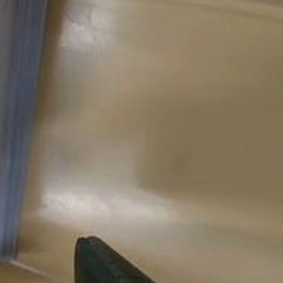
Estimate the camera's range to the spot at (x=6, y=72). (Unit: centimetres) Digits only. 15.3
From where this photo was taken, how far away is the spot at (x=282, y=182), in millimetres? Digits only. 163
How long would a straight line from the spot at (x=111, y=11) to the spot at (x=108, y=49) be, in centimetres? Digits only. 0.9
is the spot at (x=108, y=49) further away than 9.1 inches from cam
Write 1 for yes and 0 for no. 0
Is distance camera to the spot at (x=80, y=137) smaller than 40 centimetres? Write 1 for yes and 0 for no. 1
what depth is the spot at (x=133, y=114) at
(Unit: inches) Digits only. 6.6
